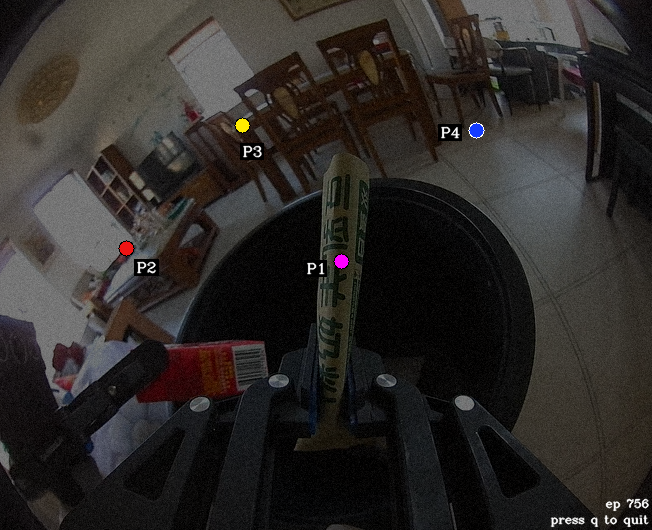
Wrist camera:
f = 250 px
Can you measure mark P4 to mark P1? Roughly 2.23 metres
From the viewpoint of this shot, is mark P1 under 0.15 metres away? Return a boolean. True
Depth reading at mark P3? Roughly 1.53 metres
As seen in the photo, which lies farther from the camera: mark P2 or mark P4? Mark P2
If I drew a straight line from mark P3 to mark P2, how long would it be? Roughly 2.11 metres
